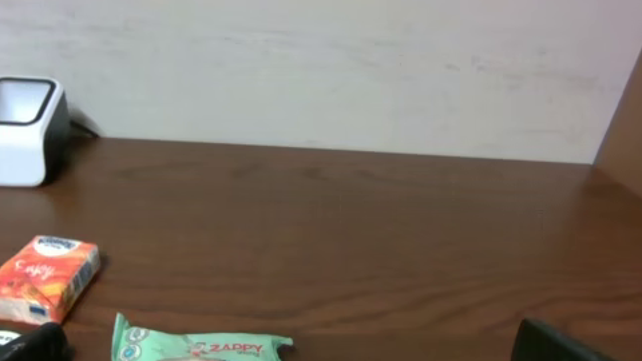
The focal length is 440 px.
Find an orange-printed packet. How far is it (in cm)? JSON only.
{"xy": [31, 292], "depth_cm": 29.7}
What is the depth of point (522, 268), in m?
0.410
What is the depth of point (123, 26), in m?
0.518
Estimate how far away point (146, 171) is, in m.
0.513
